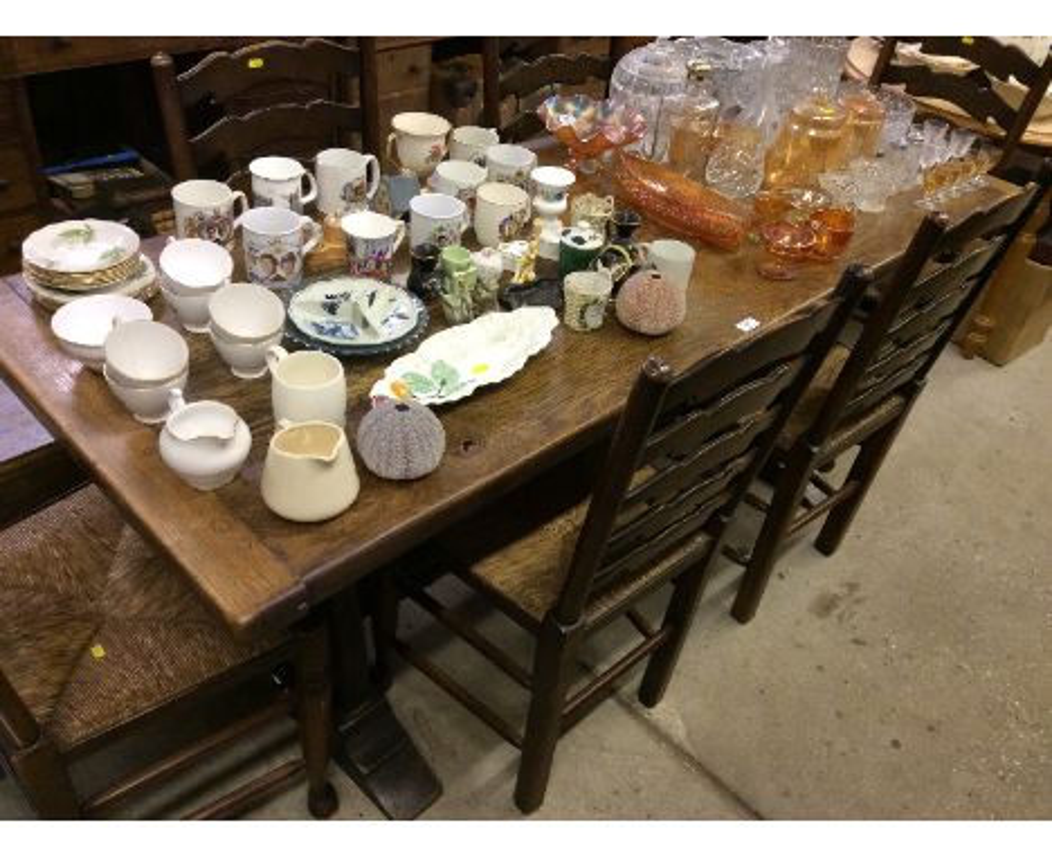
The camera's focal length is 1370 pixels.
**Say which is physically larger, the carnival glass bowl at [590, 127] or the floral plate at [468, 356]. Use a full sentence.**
Of the two objects, the floral plate at [468, 356] and the carnival glass bowl at [590, 127], the larger is the floral plate.

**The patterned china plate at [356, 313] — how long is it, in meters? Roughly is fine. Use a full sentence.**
From one end to the other, the patterned china plate at [356, 313] is roughly 0.2 meters.

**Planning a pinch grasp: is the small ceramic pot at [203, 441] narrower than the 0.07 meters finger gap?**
no

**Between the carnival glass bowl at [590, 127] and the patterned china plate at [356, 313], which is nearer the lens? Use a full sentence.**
In the comparison between the patterned china plate at [356, 313] and the carnival glass bowl at [590, 127], the closer to the camera is the patterned china plate.

